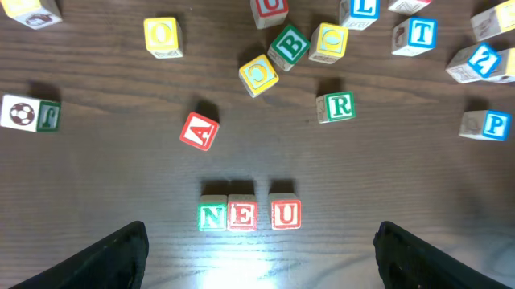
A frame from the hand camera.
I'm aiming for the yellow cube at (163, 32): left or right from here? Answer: Left
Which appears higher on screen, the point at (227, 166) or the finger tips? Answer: The point at (227, 166)
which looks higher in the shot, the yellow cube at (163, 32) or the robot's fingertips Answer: The yellow cube at (163, 32)
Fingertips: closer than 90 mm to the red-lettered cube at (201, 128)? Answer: No
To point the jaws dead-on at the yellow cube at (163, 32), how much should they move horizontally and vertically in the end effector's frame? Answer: 9 cm left, 6 cm up
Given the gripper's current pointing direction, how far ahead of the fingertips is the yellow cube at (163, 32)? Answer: ~19 cm
